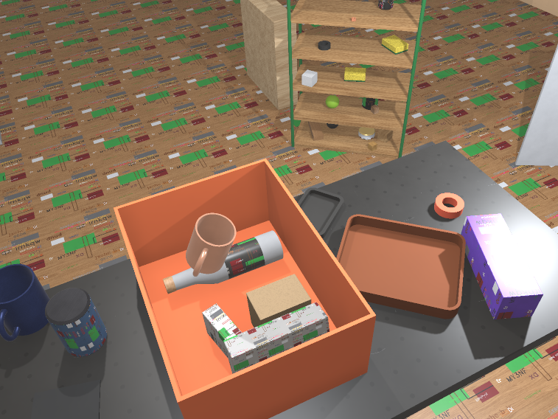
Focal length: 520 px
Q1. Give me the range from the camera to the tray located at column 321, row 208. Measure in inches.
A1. 45.4 in

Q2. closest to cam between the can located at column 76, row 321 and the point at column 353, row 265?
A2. the can located at column 76, row 321

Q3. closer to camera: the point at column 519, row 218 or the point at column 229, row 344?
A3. the point at column 229, row 344

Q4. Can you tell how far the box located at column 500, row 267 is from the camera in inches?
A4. 37.0 in

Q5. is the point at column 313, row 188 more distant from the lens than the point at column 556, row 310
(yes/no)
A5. yes

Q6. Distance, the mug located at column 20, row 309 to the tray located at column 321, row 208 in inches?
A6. 24.4 in

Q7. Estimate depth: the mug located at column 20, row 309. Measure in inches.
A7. 35.9 in

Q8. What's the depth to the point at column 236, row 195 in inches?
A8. 41.1 in

